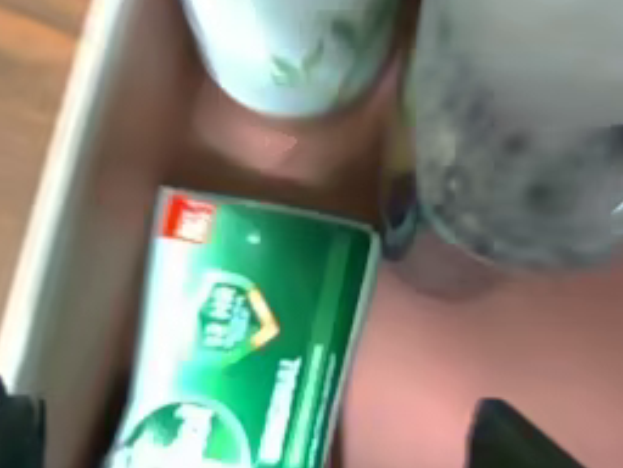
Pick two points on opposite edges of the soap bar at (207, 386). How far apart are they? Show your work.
Physical size: about 4.8 cm
Endpoints: (134, 370), (336, 415)
Size in the image = sqrt((336 - 134)^2 + (415 - 370)^2) = 207 px
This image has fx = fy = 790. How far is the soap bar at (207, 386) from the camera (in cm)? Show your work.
Distance from the camera = focal length * physical size / size in the image = 790 * 4.8 / 207 = 18.3 cm
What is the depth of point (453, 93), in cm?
11.5
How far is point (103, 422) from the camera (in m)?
0.193
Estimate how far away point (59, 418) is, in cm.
15.6
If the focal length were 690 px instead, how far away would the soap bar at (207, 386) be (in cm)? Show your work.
Distance from the camera = focal length * physical size / size in the image = 690 * 4.8 / 207 = 16.0 cm
